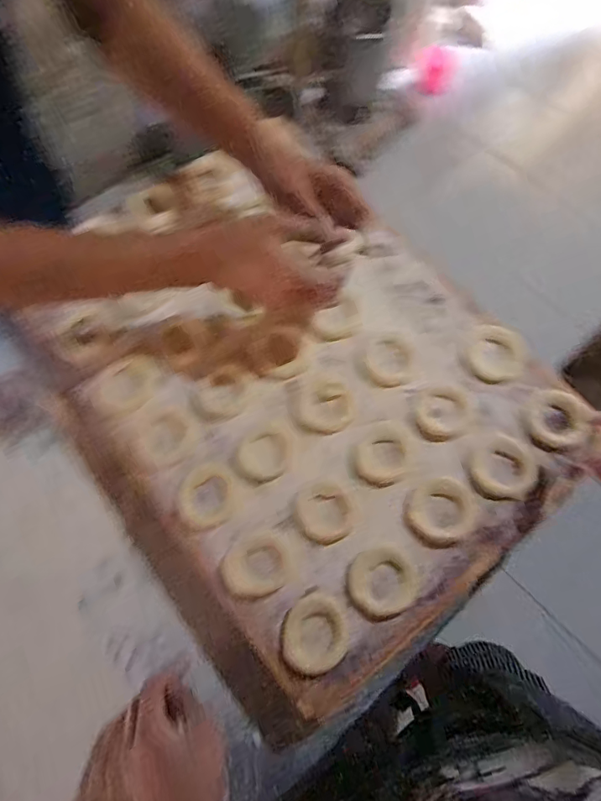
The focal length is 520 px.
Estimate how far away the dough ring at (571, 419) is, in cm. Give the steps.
Endpoints: (526, 418), (593, 418)
Real size ≈ 7.2 cm
Apparent size = 593 − 526 = 67 px
Distance from the camera = focal length × real size ÷ apparent size = 520 × 7.2 ÷ 67 = 55.9 cm
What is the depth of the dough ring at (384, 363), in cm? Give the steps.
Endpoints: (386, 332), (386, 388)
Real size ≈ 6.3 cm
Apparent size = 388 − 332 = 56 px
Distance from the camera = focal length × real size ÷ apparent size = 520 × 6.3 ÷ 56 = 58.5 cm
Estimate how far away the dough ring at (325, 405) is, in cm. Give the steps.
Endpoints: (292, 405), (352, 405)
Real size ≈ 6.5 cm
Apparent size = 352 − 292 = 60 px
Distance from the camera = focal length × real size ÷ apparent size = 520 × 6.5 ÷ 60 = 56.3 cm
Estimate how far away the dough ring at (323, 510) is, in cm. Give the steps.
Endpoints: (323, 482), (323, 545)
Real size ≈ 6.4 cm
Apparent size = 545 − 482 = 63 px
Distance from the camera = focal length × real size ÷ apparent size = 520 × 6.4 ÷ 63 = 52.8 cm
